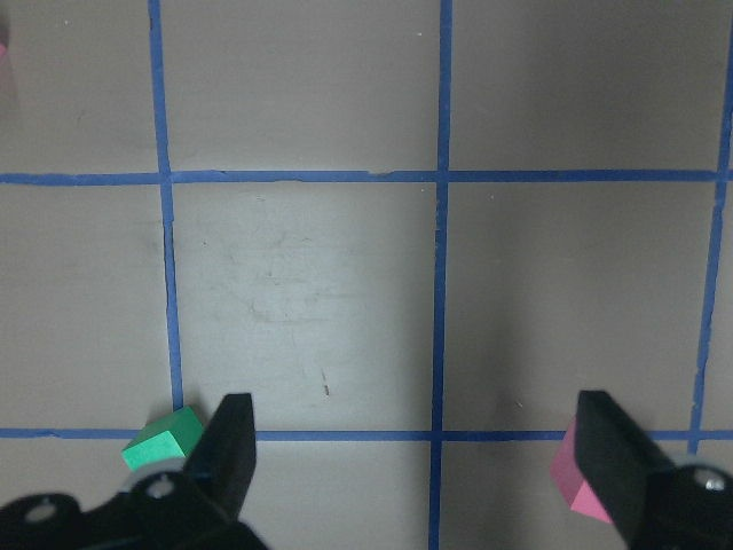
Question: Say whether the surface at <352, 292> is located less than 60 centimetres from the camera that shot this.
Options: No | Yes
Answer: Yes

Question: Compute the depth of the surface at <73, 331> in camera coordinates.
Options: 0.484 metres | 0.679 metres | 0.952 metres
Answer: 0.484 metres

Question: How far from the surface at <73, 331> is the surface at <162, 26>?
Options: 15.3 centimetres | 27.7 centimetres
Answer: 27.7 centimetres

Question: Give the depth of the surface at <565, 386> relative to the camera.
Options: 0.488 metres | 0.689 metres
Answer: 0.488 metres

